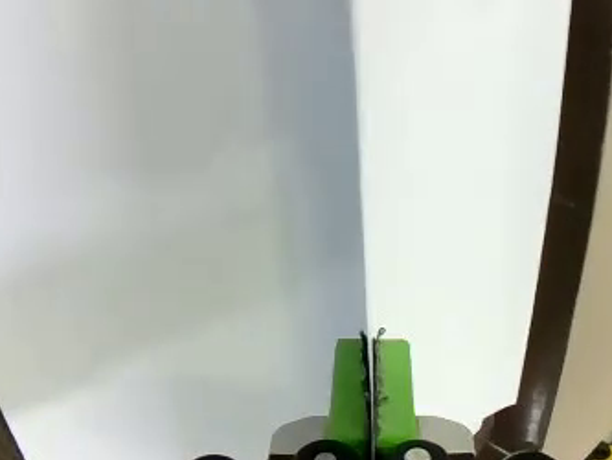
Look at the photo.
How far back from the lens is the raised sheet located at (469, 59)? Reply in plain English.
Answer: Roughly 213 mm.
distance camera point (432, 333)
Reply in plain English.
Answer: I'd say 258 mm.
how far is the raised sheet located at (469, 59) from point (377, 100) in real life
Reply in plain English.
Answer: Approximately 41 mm.
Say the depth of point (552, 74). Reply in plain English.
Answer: About 248 mm.
